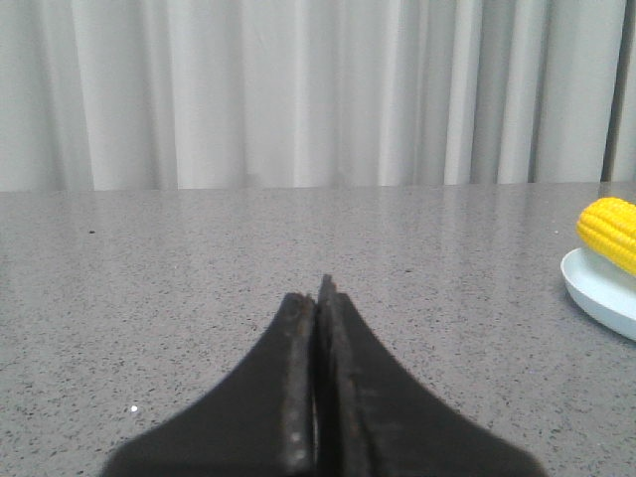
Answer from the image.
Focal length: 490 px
camera to the spot at 191,410 distance pls
6.8cm from the camera.
Which is the more faraway one, the spot at 376,22 or the spot at 234,386?
Looks like the spot at 376,22.
Camera distance of the spot at 125,40?
70.8cm or so.
Depth to the spot at 108,413, please.
Somewhere near 25.9cm.
Which is closest to the camera between the spot at 211,314 and the spot at 382,230?
Looks like the spot at 211,314.
Distance of the spot at 125,40 relative to the spot at 382,230?
I'd say 47.0cm.
